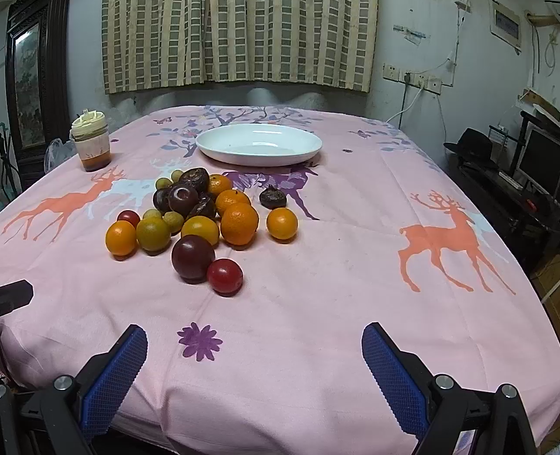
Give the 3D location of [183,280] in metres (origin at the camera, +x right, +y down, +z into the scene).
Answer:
(-0.090, 0.049, 0.238)

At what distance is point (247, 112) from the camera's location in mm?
824

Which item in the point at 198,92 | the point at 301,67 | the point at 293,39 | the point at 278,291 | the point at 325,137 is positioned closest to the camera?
the point at 278,291

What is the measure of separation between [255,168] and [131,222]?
24.3 cm

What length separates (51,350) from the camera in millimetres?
139

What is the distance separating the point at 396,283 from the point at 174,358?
0.21 m

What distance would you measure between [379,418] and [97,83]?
188.5 cm

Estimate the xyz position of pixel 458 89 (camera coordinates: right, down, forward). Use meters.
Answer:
(0.992, -0.777, 1.087)

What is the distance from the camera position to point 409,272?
26.5 cm

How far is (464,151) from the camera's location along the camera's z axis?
106.9 centimetres

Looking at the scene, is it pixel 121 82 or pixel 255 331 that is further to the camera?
pixel 121 82

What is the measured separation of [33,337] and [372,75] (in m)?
1.50

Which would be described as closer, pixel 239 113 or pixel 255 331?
pixel 255 331

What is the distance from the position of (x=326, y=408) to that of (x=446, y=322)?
14.8 cm

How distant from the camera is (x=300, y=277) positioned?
0.25m

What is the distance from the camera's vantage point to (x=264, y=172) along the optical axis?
17.83 inches

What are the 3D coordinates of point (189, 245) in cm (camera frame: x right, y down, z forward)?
(-8.1, 1.5, 22.9)

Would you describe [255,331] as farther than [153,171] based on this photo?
No

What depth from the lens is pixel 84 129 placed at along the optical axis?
1.343 ft

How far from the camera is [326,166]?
0.49 m

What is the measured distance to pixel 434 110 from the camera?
118.3cm

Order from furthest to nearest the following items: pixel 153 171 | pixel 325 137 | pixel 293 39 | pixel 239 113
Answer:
pixel 293 39 → pixel 239 113 → pixel 325 137 → pixel 153 171

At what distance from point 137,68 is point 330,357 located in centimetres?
152.6
